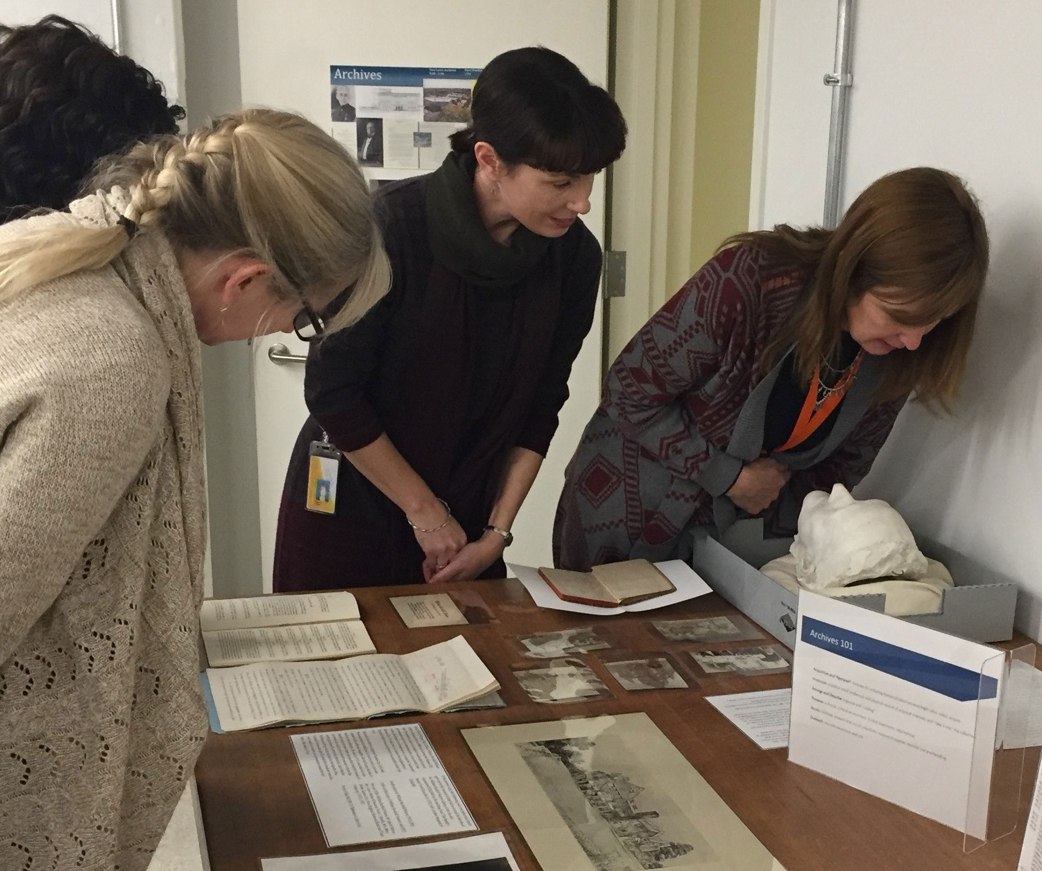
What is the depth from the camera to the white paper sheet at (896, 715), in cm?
108.8
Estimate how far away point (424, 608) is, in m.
1.548
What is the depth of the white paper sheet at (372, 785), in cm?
109.7
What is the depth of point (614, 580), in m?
1.615
